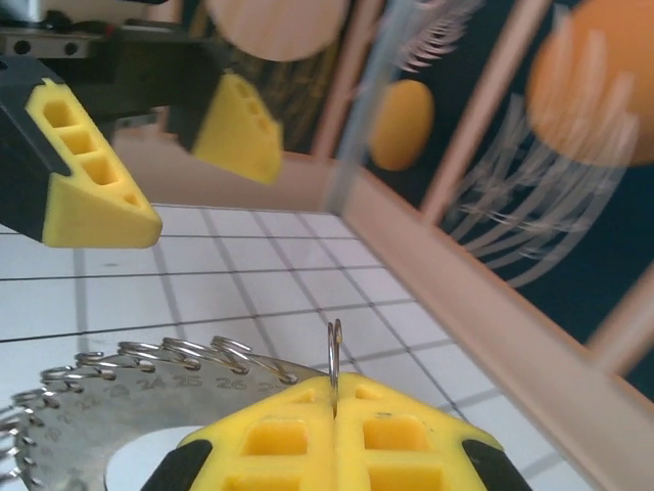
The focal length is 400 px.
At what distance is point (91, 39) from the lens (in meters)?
0.180

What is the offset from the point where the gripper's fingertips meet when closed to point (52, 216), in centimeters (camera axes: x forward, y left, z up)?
(4.4, 9.6, 4.6)

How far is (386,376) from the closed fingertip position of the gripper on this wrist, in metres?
0.453

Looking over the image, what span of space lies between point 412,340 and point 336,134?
0.483 metres

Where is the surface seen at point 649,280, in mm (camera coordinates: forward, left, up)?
(458, -370, -36)

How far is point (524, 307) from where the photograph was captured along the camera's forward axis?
58.4 cm

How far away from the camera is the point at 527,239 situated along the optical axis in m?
0.581

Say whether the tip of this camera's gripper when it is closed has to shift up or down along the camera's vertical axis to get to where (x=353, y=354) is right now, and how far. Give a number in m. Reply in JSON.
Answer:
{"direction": "down", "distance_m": 0.105}

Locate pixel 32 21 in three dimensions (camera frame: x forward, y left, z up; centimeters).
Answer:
(17.5, 12.9, 9.9)

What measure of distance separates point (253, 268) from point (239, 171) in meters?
0.407

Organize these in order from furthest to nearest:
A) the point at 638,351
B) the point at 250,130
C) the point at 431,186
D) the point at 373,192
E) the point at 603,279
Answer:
the point at 373,192
the point at 431,186
the point at 603,279
the point at 638,351
the point at 250,130

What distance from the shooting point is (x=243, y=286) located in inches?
23.09

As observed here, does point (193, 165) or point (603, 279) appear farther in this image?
point (193, 165)

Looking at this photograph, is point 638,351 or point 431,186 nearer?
point 638,351

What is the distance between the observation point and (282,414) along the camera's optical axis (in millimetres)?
72

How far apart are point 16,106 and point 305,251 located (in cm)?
60.7

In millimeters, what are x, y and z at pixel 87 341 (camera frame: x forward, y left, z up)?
(423, 253, -96)

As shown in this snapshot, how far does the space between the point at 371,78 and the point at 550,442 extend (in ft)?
2.300

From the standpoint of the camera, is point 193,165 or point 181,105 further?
point 193,165

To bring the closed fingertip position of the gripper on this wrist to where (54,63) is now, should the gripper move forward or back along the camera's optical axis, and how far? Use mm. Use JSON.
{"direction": "forward", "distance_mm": 78}

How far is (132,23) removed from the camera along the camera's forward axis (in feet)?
0.654

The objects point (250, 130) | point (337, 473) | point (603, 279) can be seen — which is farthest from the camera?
point (603, 279)

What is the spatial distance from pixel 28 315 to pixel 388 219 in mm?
617

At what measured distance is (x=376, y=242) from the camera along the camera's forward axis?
2.824 feet

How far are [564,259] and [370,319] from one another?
11.03 inches

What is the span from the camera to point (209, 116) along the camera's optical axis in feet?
0.769

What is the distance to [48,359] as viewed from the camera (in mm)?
392
